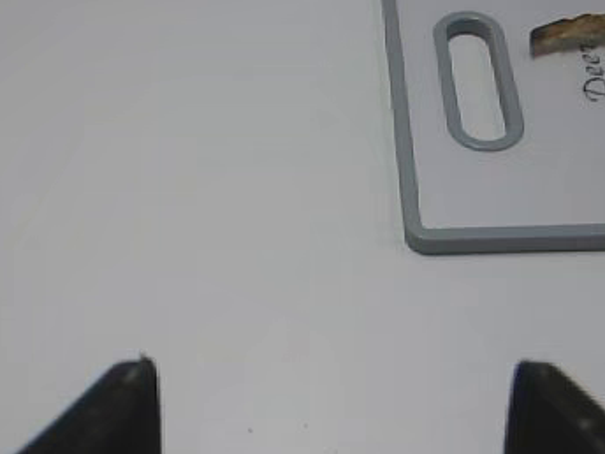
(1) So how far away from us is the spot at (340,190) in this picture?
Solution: About 43.6 cm
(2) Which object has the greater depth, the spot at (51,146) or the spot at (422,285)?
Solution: The spot at (51,146)
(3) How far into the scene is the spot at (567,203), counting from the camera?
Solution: About 41.7 cm
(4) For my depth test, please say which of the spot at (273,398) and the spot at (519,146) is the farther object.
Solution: The spot at (519,146)
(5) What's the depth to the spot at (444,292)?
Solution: About 39.5 cm
